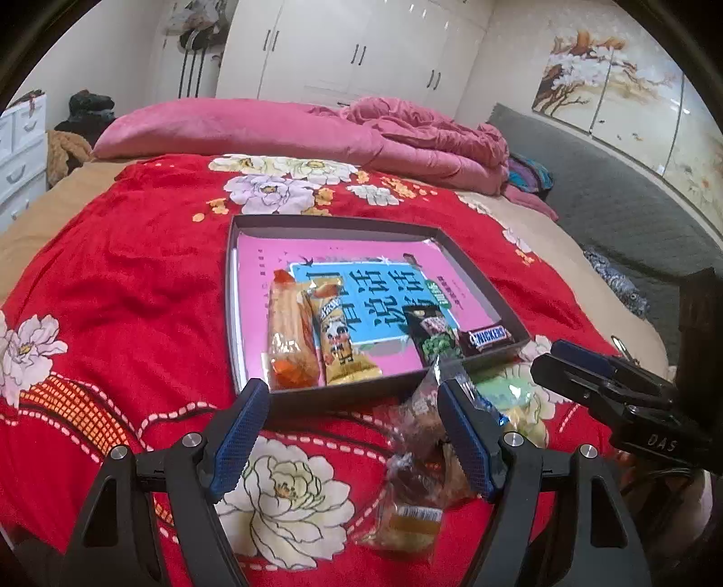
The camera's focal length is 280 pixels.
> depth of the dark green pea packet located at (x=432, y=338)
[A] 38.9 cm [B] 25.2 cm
[B] 25.2 cm
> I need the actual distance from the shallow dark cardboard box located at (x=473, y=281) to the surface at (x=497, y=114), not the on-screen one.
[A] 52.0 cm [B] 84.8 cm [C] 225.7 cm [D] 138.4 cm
[C] 225.7 cm
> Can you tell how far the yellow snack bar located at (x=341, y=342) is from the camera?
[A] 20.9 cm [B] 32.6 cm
[A] 20.9 cm
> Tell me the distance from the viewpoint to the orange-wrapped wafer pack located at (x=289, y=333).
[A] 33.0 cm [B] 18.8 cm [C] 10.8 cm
[B] 18.8 cm
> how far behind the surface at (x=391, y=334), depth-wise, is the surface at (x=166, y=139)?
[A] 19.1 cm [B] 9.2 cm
[A] 19.1 cm
